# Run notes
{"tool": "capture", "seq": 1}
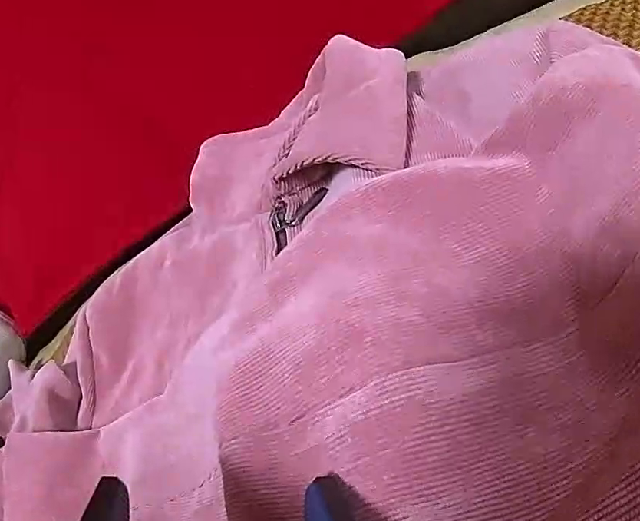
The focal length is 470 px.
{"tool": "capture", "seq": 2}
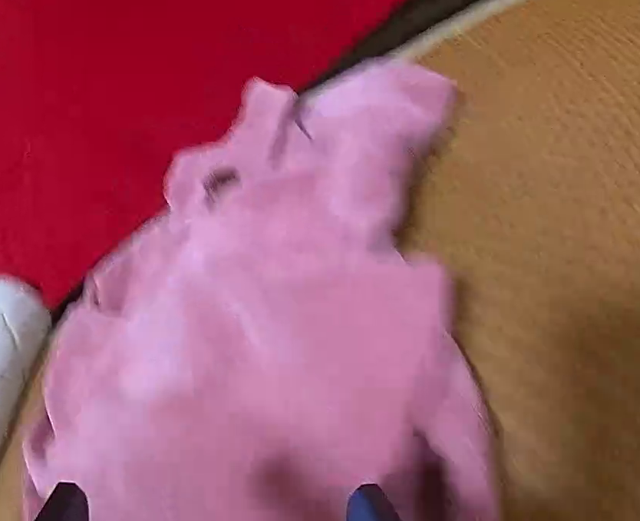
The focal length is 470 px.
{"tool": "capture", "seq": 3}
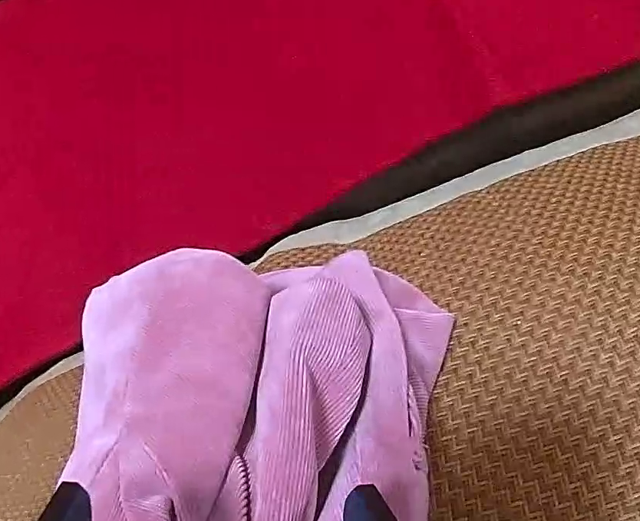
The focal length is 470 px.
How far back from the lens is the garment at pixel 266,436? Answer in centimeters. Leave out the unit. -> 15.8
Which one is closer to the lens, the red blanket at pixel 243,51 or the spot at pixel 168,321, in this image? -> spot at pixel 168,321
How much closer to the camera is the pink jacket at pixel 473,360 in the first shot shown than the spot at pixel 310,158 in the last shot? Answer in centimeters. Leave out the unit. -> 32.3
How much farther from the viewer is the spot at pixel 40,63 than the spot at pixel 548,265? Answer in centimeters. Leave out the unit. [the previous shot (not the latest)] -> 39.0
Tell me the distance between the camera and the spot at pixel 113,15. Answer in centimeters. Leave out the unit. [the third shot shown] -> 46.9
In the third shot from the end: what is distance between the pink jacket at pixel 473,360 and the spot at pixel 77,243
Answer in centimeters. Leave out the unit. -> 44.8
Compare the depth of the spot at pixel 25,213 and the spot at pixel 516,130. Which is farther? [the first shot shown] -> spot at pixel 25,213
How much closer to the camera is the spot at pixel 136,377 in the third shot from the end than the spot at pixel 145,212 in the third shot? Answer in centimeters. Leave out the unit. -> 23.9
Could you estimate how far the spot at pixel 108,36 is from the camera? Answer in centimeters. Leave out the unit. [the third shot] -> 47.2
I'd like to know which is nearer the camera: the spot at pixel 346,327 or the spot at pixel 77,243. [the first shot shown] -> spot at pixel 346,327
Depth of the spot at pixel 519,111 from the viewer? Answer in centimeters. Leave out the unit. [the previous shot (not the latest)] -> 21.4
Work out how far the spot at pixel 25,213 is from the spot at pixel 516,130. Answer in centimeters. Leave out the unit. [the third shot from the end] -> 51.8
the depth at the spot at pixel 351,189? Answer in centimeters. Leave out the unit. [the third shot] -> 43.5
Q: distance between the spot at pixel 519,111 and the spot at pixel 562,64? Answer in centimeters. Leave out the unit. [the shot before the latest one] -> 4.2
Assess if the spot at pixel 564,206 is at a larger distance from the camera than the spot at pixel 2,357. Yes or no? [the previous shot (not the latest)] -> No
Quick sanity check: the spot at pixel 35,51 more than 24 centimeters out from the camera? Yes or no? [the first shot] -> Yes
